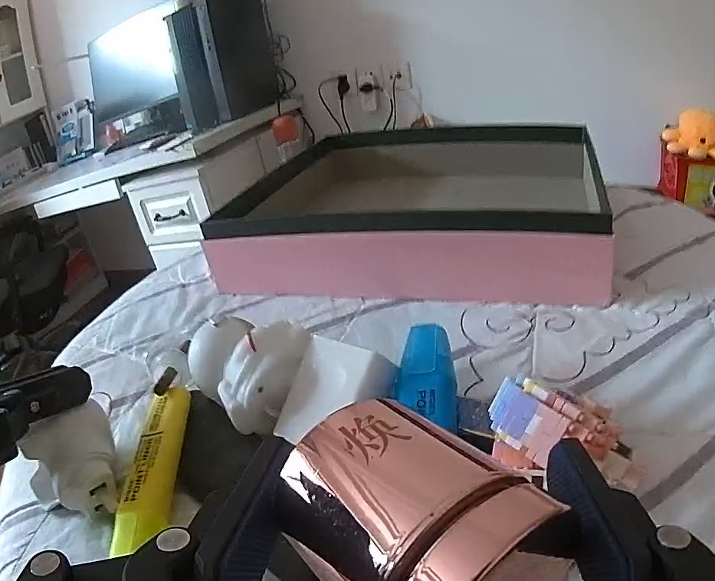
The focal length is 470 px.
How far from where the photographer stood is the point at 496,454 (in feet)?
0.527

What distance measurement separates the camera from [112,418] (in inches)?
9.63

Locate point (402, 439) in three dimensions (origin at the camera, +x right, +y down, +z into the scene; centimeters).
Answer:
(0.9, 3.0, 9.3)

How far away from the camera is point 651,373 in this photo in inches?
7.55

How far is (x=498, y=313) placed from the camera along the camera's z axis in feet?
0.860

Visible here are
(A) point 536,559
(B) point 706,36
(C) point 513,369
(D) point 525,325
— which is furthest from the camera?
(B) point 706,36

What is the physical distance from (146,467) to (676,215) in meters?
0.407

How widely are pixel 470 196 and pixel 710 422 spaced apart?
0.303 meters

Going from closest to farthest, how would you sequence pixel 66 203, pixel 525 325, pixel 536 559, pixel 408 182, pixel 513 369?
1. pixel 536 559
2. pixel 513 369
3. pixel 525 325
4. pixel 408 182
5. pixel 66 203

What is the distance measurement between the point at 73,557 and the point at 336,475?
16.9 cm

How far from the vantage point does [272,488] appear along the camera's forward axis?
0.094 metres

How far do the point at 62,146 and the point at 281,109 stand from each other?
4.268ft

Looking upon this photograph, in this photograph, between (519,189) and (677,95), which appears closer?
(519,189)

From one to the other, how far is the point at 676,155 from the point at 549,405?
1118 millimetres

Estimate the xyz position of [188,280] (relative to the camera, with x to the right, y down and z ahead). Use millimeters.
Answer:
(-143, -10, 381)

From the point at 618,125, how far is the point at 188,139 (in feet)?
3.752

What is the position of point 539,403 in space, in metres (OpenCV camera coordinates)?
(0.061, 0.038, 0.149)

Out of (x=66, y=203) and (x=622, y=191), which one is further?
(x=66, y=203)

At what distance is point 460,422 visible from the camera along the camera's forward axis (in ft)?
0.602

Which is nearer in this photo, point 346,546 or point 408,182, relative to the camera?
point 346,546

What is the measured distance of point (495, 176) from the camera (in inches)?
17.89

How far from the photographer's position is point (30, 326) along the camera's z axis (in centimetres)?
149.5

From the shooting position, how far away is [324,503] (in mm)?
86
